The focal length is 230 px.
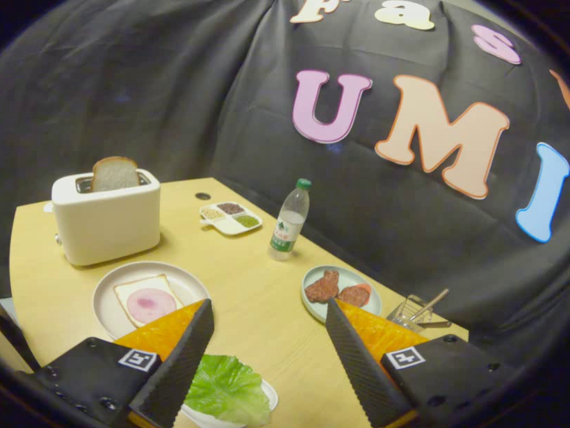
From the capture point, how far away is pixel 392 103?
1.672 ft

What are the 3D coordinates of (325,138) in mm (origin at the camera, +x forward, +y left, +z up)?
(672, -129, 272)

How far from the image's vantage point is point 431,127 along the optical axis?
46.3 centimetres

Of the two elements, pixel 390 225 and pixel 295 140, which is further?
pixel 295 140

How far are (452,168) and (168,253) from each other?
28.65 inches

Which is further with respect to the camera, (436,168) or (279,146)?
(279,146)

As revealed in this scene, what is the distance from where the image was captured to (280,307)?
418 mm

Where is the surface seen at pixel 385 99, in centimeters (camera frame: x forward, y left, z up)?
(51.9, -28.6, 36.9)

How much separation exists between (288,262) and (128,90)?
91.6cm

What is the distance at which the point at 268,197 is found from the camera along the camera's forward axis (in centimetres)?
88.1

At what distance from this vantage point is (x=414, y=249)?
57.0cm

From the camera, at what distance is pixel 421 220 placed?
543 mm

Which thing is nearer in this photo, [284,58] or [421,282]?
[421,282]

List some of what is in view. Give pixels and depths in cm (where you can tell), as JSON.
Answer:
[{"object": "white plate", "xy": [107, 304], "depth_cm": 25.4}, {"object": "upright water bottle", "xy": [290, 220]}, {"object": "small white tray", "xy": [215, 422]}, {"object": "pale wooden table", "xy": [256, 304], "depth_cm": 41.0}, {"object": "bread slice", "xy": [131, 290], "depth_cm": 29.3}, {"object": "leafy greens", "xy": [228, 388]}]

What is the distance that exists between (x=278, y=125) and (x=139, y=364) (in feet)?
2.749

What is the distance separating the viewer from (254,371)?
265 mm

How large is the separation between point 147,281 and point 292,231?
331 mm

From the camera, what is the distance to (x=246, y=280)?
462 mm
